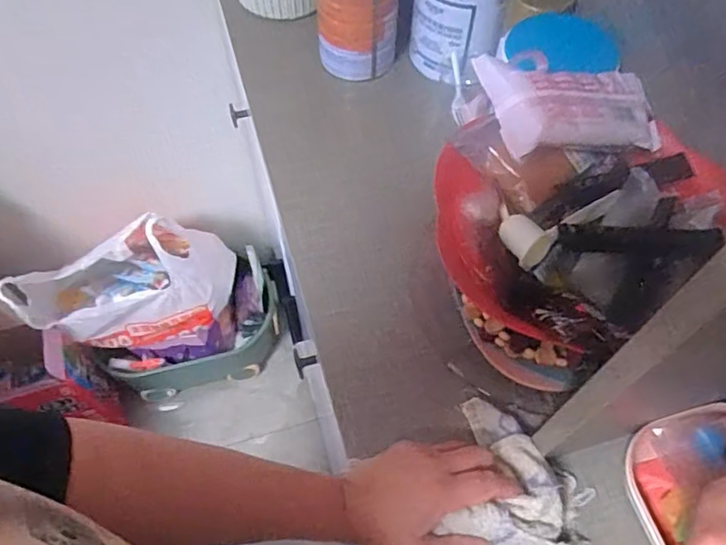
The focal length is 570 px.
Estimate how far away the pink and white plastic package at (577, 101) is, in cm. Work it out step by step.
Edges: (472, 61), (660, 143)
Physical size ≈ 16.6 cm
Apparent size = sqrt((660 - 472)^2 + (143 - 61)^2) = 205 px
Depth = focal length * physical size / apparent size = 570 * 16.6 / 205 = 46.2 cm
